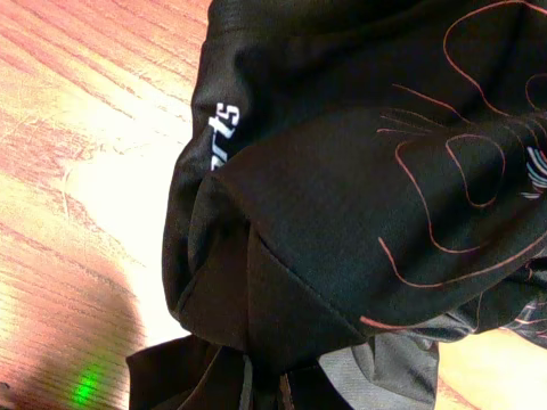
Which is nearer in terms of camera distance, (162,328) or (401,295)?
(401,295)

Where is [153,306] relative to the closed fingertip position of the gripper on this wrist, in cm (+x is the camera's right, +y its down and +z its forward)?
(-5.9, 1.9, 9.6)

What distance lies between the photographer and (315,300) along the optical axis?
0.262 ft

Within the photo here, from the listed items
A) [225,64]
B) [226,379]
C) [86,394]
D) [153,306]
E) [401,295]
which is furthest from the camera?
[86,394]

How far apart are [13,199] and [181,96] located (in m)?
0.094

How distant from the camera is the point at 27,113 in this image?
0.502 feet

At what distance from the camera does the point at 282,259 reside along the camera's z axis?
0.272ft

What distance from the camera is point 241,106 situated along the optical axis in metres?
0.143

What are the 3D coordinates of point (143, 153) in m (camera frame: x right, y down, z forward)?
(-0.058, -0.023, 0.161)

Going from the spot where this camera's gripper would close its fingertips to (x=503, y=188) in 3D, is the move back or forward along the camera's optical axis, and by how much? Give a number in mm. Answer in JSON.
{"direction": "forward", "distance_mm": 26}

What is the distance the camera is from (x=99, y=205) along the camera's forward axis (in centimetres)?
16.9

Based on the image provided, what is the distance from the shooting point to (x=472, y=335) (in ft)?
0.668

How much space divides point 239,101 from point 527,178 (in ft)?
0.343

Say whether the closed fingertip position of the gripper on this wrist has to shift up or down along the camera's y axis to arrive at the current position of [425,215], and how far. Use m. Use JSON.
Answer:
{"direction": "up", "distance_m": 0.031}

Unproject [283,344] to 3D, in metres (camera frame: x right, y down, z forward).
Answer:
(0.002, 0.028, 0.074)

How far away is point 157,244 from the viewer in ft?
0.584

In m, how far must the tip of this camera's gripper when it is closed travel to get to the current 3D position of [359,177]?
0.049

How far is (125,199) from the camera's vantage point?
0.554 feet

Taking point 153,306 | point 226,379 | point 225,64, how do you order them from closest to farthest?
point 226,379
point 225,64
point 153,306

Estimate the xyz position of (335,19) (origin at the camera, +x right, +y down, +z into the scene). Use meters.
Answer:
(0.023, -0.070, 0.140)

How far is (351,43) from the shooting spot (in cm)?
14.3

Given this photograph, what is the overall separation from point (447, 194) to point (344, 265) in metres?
0.043

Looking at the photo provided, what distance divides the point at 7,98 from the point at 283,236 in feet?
0.464

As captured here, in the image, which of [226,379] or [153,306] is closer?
[226,379]

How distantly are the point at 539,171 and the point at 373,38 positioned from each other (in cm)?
7.6

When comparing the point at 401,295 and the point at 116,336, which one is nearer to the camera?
the point at 401,295

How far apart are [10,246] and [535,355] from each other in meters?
0.286
